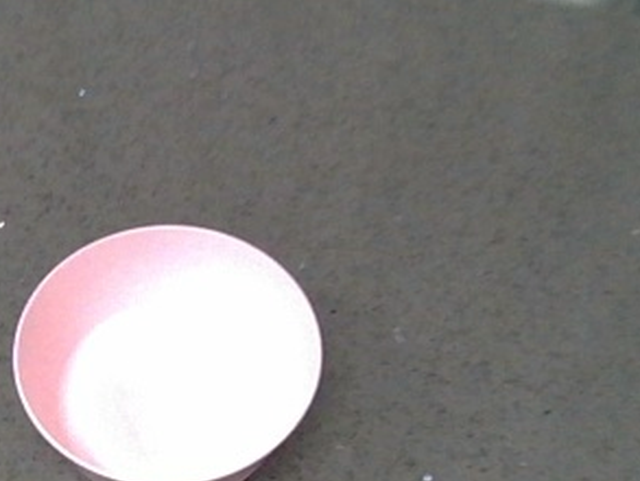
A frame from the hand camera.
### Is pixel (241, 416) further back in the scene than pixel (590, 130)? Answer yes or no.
no

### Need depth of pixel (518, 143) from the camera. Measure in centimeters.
~51.1 cm

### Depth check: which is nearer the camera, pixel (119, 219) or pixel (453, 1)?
pixel (119, 219)

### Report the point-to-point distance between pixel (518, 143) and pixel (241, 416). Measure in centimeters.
~24.1 cm

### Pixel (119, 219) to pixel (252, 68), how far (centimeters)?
~14.4 cm

